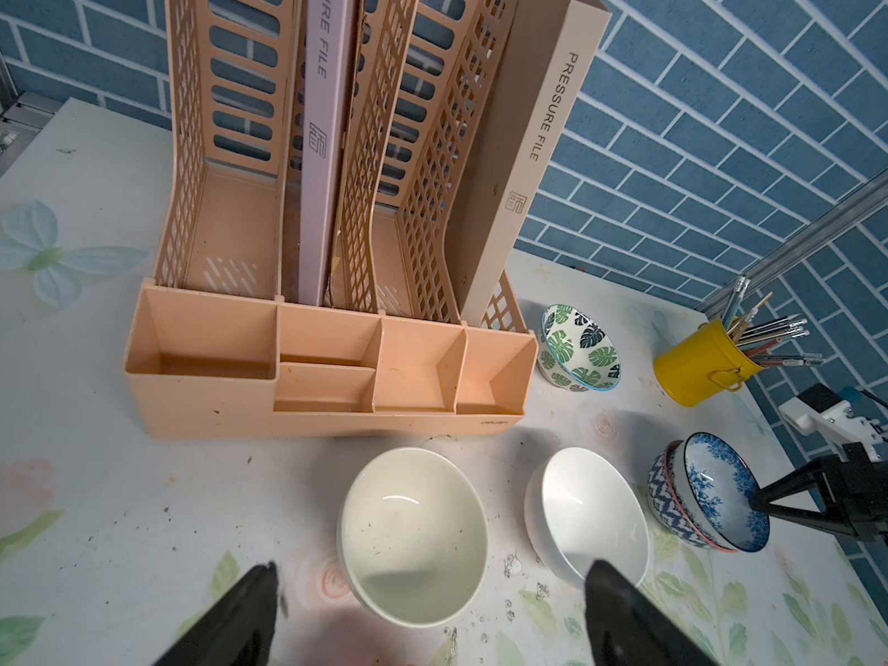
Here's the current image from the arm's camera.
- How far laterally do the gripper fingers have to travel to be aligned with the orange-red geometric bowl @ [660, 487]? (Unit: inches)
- Roughly 10.0 inches to the right.
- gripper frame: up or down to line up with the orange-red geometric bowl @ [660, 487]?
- Move down.
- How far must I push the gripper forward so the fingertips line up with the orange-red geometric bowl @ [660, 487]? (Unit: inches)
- About 9.5 inches.
